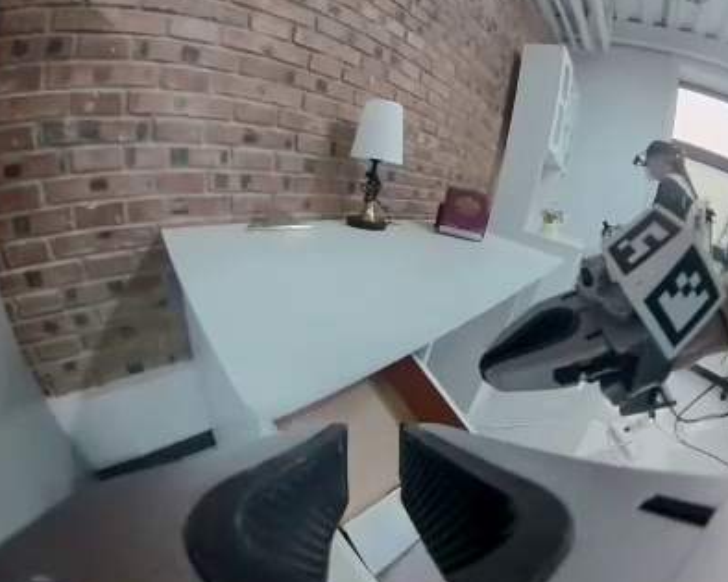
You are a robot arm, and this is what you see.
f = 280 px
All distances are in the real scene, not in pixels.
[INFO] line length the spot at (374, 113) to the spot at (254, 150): 34.5 cm.
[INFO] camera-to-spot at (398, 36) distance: 74.9 cm.
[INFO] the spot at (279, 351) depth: 26.7 cm.
